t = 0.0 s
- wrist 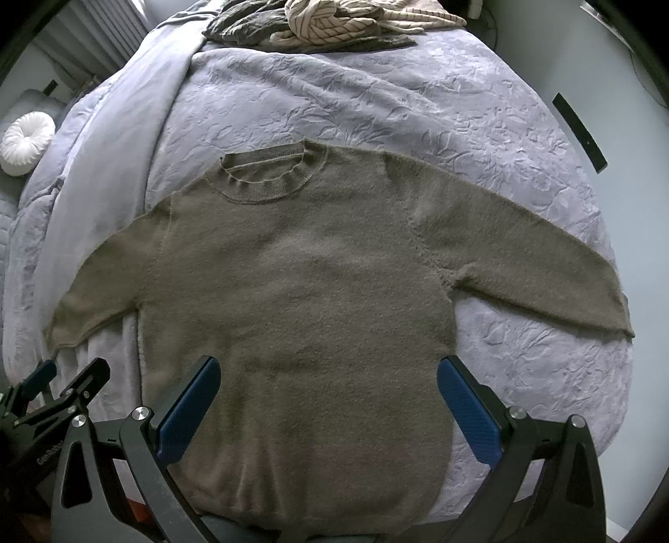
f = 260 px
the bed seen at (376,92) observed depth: 30.3cm.
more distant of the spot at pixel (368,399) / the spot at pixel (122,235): The spot at pixel (122,235).
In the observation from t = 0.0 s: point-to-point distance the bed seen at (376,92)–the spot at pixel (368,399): 41.1cm.
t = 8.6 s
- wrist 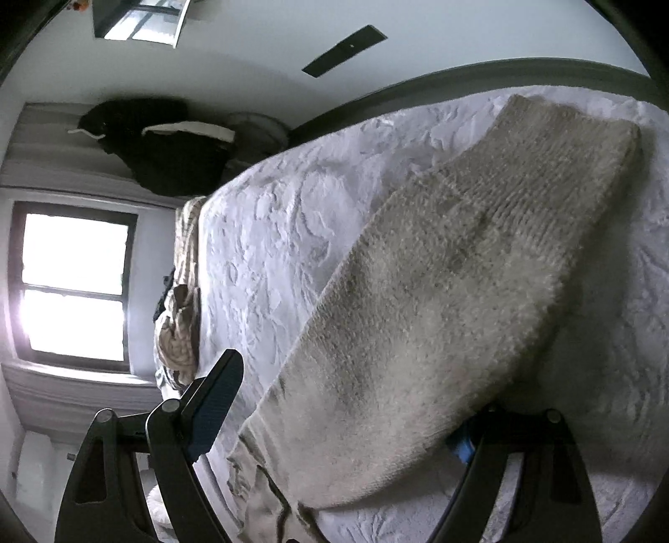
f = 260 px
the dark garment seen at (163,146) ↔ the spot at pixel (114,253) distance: 104.9cm.
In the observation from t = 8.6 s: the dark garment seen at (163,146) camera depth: 113.9cm.
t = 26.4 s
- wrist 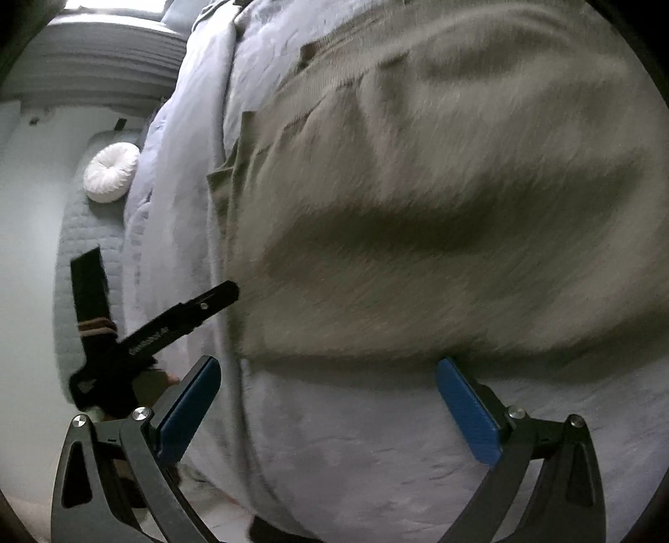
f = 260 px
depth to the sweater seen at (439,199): 11.4cm.
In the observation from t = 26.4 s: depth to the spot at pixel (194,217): 30.5cm.
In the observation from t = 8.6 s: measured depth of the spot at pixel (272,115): 134.1cm.
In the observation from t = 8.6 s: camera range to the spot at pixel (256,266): 28.4cm.
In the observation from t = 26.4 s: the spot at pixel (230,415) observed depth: 23.0cm.
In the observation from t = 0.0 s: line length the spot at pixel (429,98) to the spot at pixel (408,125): 8.1cm.
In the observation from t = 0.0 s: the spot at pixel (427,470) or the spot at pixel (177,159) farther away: The spot at pixel (177,159).
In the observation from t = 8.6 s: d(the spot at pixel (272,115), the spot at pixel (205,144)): 45.0cm.
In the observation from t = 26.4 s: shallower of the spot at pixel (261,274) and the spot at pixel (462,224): The spot at pixel (462,224).
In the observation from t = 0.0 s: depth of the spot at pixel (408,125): 29.4cm.
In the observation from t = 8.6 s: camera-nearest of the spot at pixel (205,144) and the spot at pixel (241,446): The spot at pixel (241,446).
